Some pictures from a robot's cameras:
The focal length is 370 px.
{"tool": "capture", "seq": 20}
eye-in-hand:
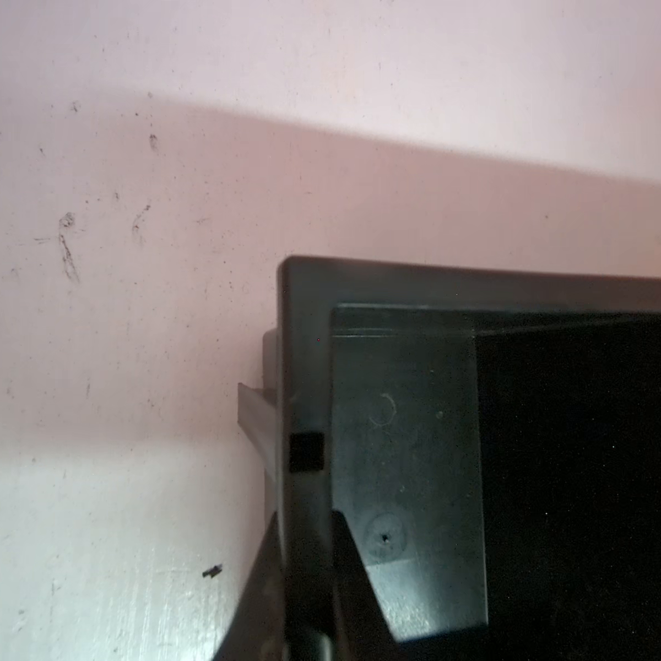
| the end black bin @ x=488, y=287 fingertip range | 7.4 centimeters. |
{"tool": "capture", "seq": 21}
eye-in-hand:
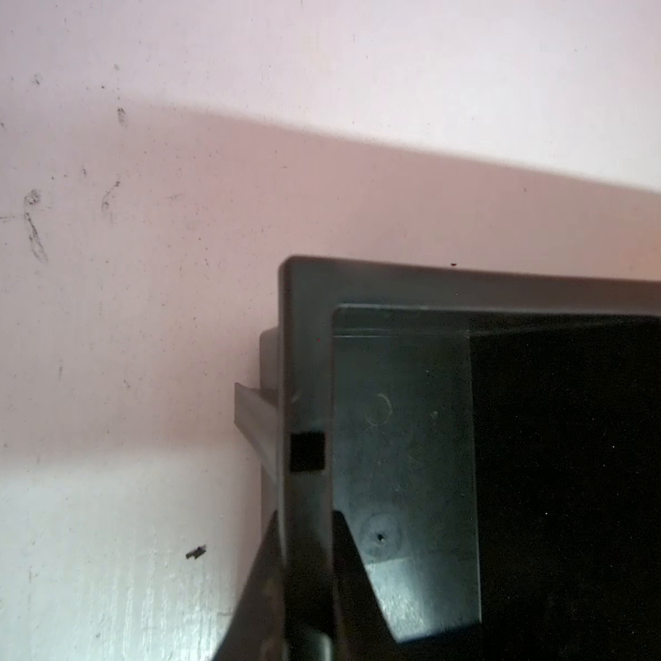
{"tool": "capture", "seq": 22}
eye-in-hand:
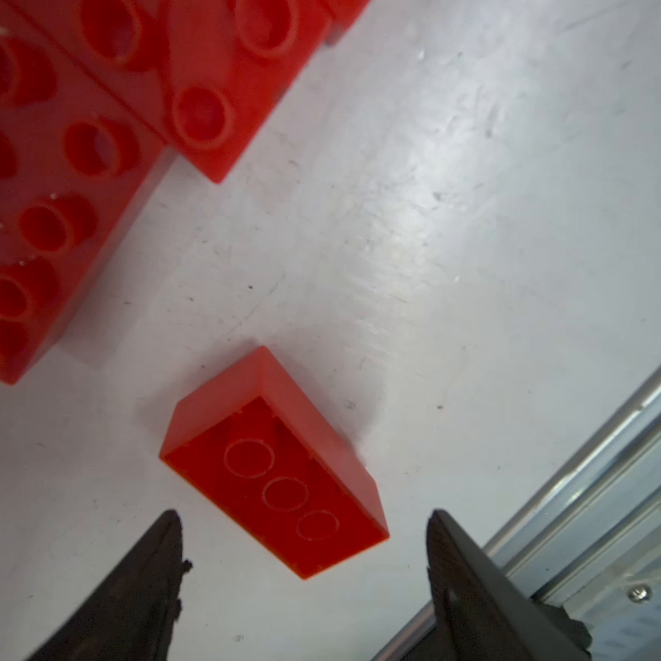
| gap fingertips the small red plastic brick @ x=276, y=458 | 2.0 centimeters. |
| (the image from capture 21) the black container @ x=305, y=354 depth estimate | 7.3 centimeters. |
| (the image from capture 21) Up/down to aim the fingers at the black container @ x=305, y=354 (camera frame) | Up. |
